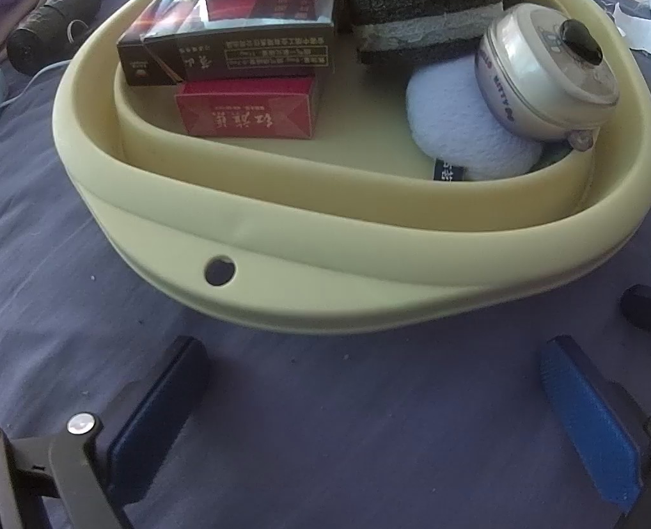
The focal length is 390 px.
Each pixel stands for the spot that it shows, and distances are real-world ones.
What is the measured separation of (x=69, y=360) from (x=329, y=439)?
0.097 m

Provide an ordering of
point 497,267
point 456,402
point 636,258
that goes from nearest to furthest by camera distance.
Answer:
point 497,267 < point 456,402 < point 636,258

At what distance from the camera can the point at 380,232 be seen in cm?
8.8

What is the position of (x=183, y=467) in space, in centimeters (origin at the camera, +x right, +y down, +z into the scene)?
(-4.7, 6.5, 10.7)

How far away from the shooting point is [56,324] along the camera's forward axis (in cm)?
12.6

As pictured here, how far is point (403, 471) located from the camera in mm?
105

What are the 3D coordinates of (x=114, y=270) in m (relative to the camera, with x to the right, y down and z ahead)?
(-0.083, 0.004, 0.139)

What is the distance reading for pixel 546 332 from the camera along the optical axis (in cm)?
12.3

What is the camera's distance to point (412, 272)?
0.087 metres

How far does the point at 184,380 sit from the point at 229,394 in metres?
0.019

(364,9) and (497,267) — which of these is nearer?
(497,267)

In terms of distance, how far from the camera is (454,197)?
0.106m

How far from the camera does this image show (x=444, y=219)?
10.9cm

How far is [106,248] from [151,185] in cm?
6.4

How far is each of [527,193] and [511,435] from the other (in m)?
0.077

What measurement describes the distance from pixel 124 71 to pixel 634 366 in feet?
0.784

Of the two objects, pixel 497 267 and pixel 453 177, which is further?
pixel 453 177

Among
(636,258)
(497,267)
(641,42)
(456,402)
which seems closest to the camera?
(497,267)

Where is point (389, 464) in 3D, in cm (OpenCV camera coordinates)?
(1.7, 6.1, 10.6)

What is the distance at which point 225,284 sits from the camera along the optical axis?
0.091 meters

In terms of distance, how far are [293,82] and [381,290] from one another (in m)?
0.095

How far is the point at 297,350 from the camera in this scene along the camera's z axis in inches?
4.94
